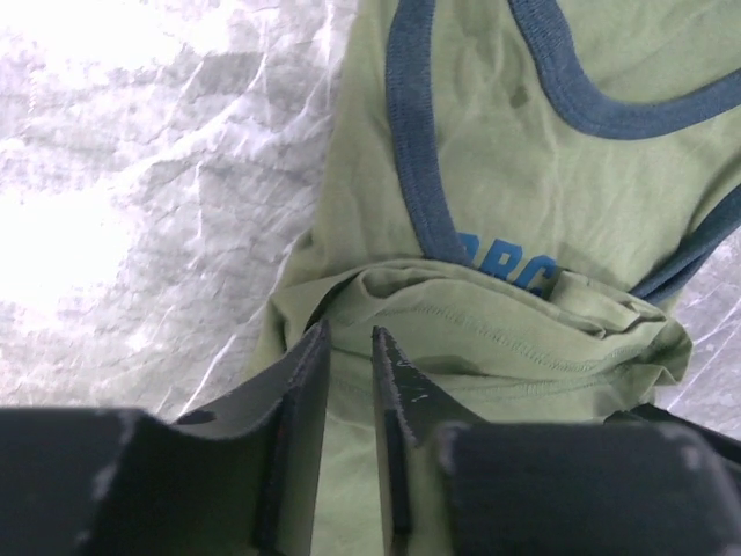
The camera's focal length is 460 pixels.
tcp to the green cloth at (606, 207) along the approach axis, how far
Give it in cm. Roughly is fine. 10 centimetres.
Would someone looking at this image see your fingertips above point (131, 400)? Yes.
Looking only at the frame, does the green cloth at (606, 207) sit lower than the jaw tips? No.
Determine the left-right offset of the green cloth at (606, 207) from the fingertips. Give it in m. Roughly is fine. 0.13 metres right.
